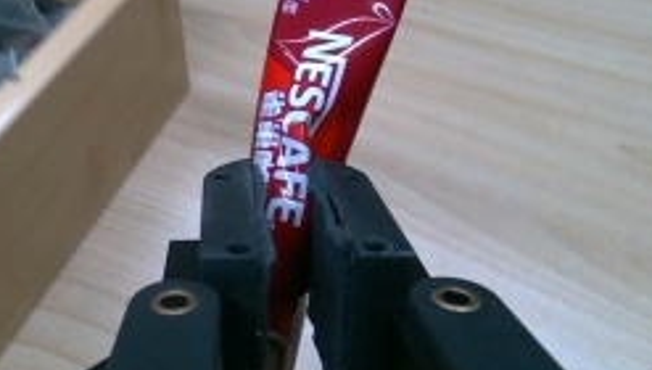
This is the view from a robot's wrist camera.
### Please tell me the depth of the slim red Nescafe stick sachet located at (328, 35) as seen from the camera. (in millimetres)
96 millimetres from the camera.

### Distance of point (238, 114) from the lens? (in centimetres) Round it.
26 centimetres.

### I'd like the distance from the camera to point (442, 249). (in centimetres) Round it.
Somewhere near 23 centimetres.

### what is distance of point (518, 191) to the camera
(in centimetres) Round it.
Close to 25 centimetres.

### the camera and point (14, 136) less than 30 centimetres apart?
Yes.

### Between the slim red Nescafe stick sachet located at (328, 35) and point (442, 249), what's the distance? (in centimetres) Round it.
Just about 15 centimetres.

